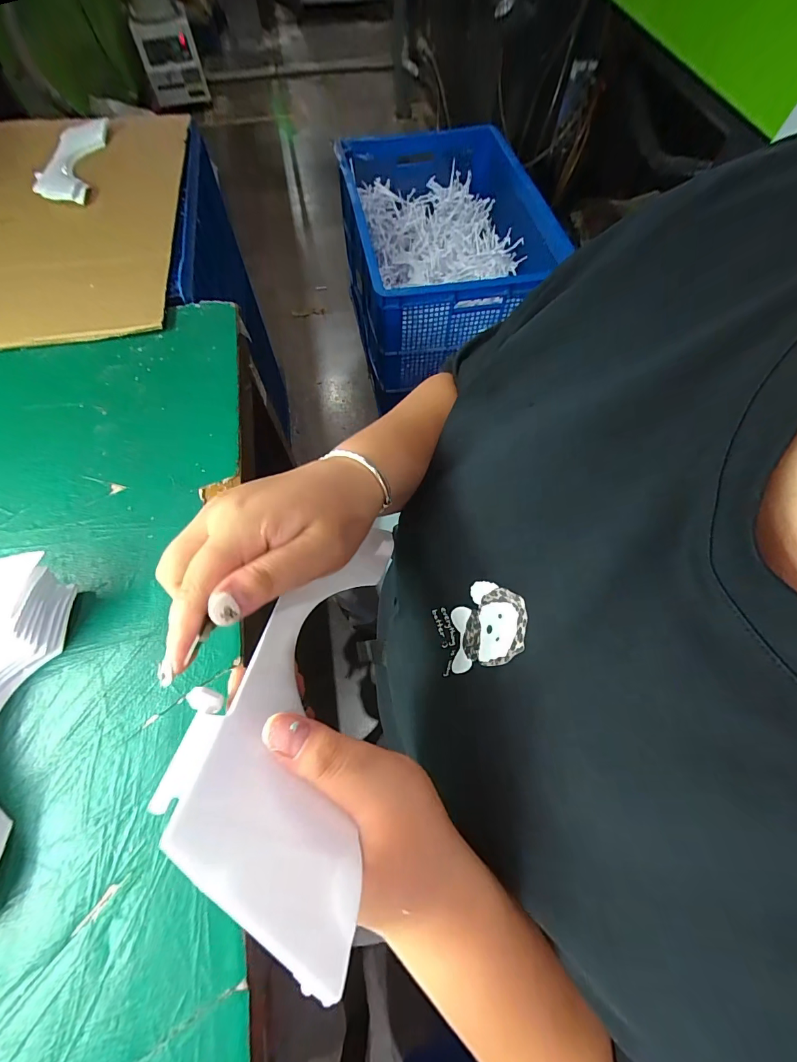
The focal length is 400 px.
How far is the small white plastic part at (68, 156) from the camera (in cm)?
68.2
